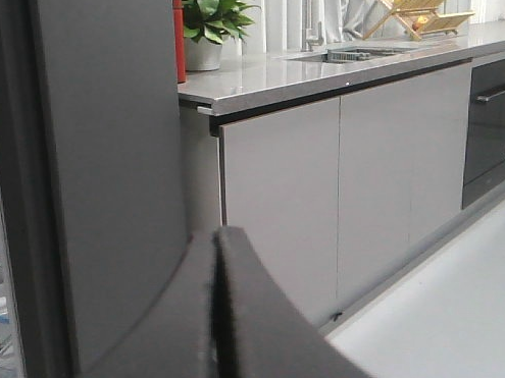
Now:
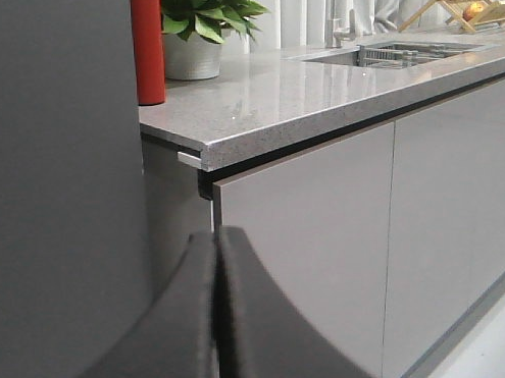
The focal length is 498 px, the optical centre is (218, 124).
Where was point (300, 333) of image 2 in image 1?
on the gripper
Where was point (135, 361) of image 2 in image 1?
on the gripper
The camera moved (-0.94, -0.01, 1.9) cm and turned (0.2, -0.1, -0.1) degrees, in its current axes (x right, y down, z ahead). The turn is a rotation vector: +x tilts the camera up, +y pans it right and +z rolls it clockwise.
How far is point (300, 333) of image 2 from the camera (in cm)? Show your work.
Match in image 1: it moves with the camera, so can't triangulate
Depth ≈ 7.3 cm
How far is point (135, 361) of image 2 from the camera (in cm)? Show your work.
Match in image 1: it moves with the camera, so can't triangulate
Depth ≈ 6.4 cm
